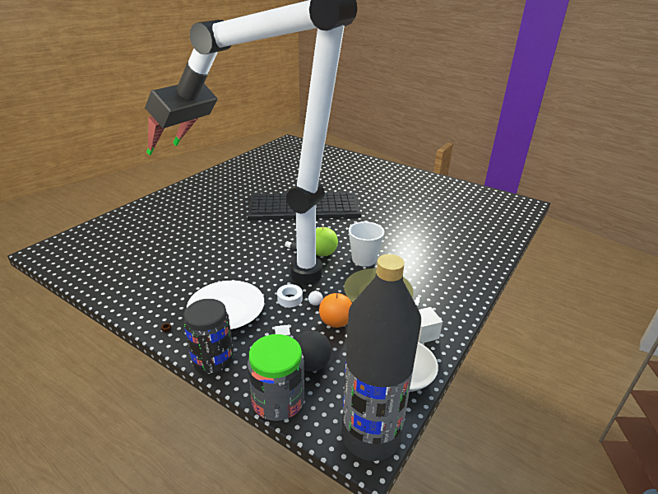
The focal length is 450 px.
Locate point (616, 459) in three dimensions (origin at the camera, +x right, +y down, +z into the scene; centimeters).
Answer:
(103.2, 76.4, 162.5)

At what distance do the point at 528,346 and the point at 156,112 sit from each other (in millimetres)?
1890

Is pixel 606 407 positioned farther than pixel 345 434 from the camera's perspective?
Yes

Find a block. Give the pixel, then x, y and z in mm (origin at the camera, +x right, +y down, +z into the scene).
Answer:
(429, 325), at (181, 141, 811)

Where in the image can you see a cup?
(365, 248)

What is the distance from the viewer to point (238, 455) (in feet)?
5.30

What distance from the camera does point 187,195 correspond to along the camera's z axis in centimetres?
130.8

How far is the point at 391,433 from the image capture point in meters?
0.61

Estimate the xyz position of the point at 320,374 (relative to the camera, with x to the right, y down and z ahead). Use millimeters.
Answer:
(-15, 215, 765)

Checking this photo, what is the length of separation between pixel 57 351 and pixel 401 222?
1703 mm

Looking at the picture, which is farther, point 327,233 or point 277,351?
point 327,233

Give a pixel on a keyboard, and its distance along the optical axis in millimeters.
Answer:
(282, 211), 1206 millimeters

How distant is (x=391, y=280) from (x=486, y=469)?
1.41 metres

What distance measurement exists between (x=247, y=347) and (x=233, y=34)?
545 mm

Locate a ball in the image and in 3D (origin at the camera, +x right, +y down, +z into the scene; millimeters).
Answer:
(314, 350), at (-23, 167, 732)

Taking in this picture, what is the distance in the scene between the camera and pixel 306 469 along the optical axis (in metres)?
1.58

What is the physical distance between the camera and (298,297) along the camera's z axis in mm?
903

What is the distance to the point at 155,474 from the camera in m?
1.55

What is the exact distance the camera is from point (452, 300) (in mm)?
934

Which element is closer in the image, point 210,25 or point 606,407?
point 210,25

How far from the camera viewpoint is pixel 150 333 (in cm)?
83.7
